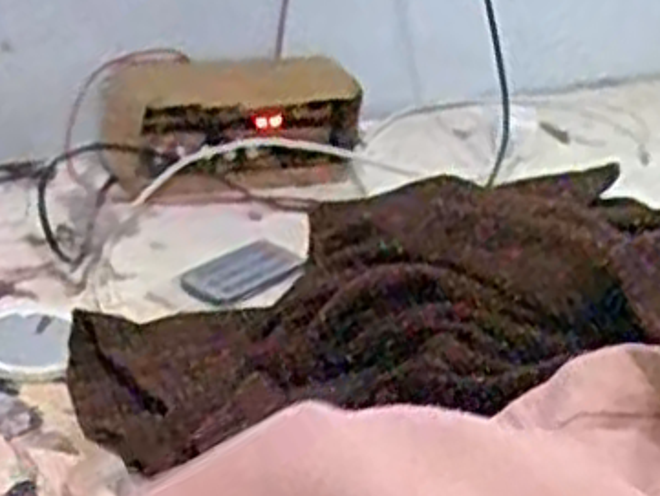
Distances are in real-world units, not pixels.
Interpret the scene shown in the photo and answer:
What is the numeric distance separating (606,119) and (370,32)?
24.7 cm

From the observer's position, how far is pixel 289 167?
2.940 ft

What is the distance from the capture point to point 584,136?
106.8 centimetres

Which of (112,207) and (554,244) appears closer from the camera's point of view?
(554,244)

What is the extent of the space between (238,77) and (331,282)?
334 millimetres

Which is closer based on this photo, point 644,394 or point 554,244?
point 644,394

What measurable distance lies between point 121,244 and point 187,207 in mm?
69

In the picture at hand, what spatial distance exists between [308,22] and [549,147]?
0.229 m

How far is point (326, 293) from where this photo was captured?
613 millimetres

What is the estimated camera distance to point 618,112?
1135mm

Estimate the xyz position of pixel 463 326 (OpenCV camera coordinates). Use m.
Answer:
(0.065, 0.038, 0.586)

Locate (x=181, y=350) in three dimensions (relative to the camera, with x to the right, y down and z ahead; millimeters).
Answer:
(-80, 55, 643)

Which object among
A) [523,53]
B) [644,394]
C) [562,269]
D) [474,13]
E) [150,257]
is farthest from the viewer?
[523,53]

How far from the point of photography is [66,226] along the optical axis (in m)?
0.778

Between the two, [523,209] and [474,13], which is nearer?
[523,209]

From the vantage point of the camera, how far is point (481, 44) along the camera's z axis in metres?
1.053

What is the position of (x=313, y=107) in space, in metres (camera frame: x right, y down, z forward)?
(-0.013, -0.107, 0.916)

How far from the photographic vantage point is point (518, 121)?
3.336 feet

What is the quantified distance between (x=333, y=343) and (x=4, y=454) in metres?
0.173

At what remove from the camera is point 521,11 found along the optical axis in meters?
1.192

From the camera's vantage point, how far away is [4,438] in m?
0.594

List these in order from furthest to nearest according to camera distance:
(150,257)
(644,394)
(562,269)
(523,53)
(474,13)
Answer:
(523,53) → (474,13) → (150,257) → (562,269) → (644,394)

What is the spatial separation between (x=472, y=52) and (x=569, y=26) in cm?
23.4
